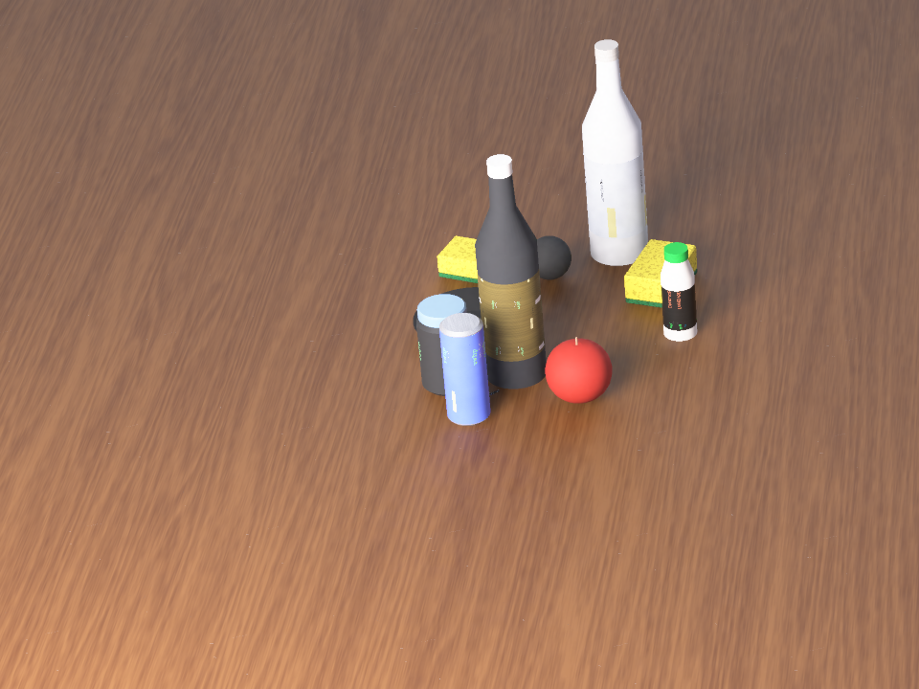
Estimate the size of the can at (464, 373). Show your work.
Actual size ~ 14.1 cm
Endpoints: (459, 313), (470, 425)
Apparent size = sqrt((470 - 459)**2 + (425 - 313)**2) = 113 px
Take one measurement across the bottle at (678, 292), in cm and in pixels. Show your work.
Actual size ~ 12.8 cm
Endpoints: (675, 242), (681, 339)
Apparent size = sqrt((681 - 675)**2 + (339 - 242)**2) = 97 px
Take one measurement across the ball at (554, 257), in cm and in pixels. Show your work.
Actual size ~ 5.4 cm
Endpoints: (553, 236), (556, 278)
Apparent size = sqrt((556 - 553)**2 + (278 - 236)**2) = 42 px
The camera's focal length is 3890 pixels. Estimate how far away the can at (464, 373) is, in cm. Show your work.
Depth = focal length * actual size / apparent size = 3890 * 14.1 / 113 = 485.4 cm
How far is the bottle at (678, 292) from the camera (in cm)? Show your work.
Depth = focal length * actual size / apparent size = 3890 * 12.8 / 97 = 513.3 cm
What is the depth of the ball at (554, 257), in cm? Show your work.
Depth = focal length * actual size / apparent size = 3890 * 5.4 / 42 = 500.1 cm
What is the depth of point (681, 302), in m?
4.842
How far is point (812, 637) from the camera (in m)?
4.314
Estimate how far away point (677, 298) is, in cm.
483.8
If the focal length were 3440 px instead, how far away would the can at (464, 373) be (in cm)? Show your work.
Depth = focal length * actual size / apparent size = 3440 * 14.1 / 113 = 429.2 cm
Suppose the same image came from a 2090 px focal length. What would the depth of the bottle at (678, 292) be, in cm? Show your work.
Depth = focal length * actual size / apparent size = 2090 * 12.8 / 97 = 275.8 cm
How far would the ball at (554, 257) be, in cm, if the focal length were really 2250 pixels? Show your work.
Depth = focal length * actual size / apparent size = 2250 * 5.4 / 42 = 289.3 cm
